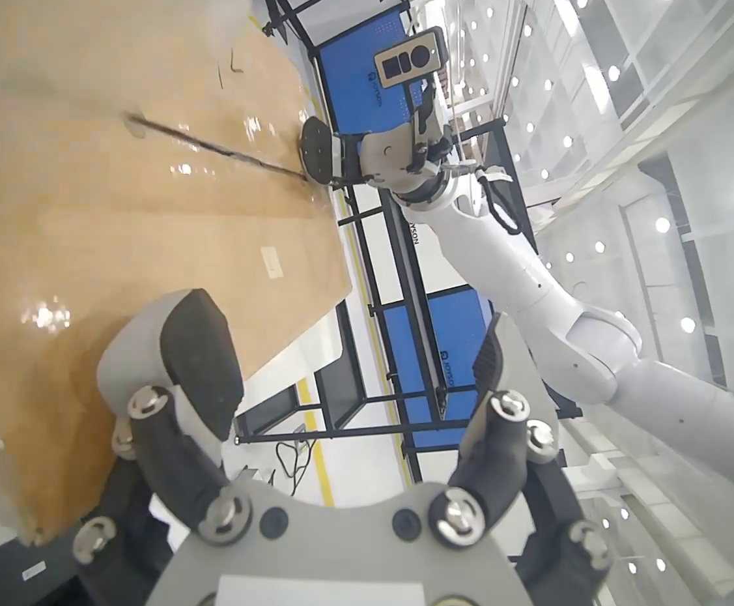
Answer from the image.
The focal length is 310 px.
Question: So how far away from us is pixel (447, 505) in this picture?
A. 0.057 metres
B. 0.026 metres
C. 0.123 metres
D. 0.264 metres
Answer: A. 0.057 metres

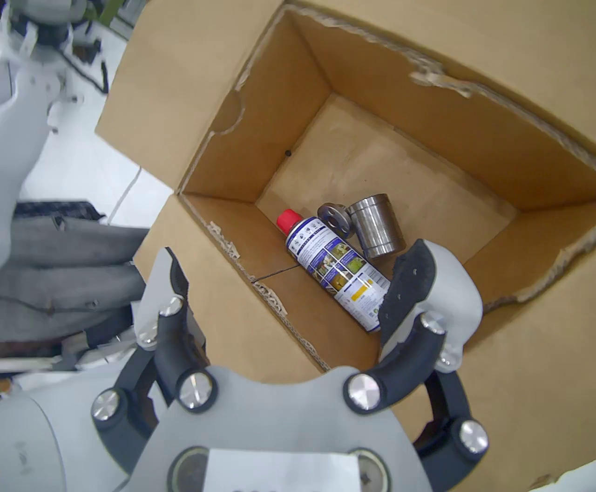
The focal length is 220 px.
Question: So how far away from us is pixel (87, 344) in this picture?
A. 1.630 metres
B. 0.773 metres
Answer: B. 0.773 metres

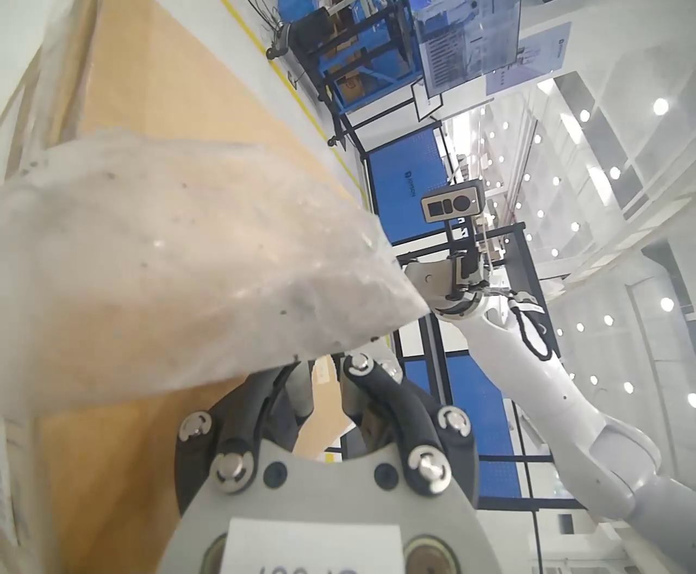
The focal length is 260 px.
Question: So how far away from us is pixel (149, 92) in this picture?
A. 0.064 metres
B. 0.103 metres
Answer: B. 0.103 metres

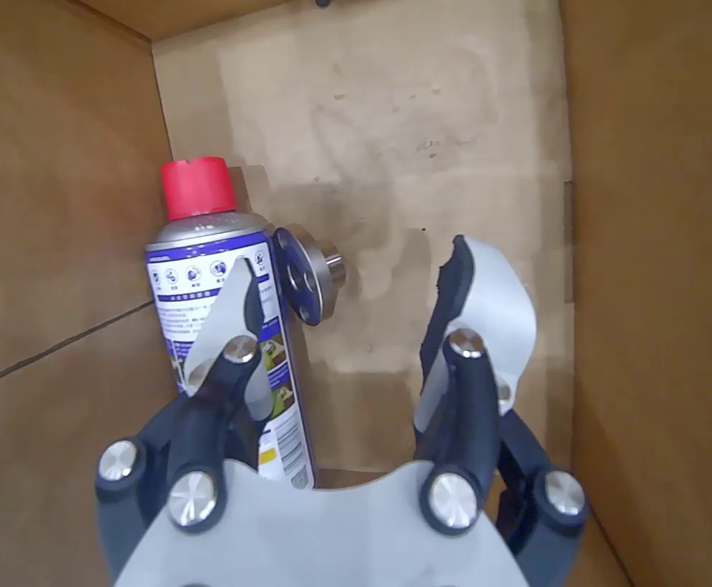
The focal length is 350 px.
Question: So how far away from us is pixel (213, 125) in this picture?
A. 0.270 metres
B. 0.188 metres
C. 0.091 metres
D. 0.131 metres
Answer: B. 0.188 metres

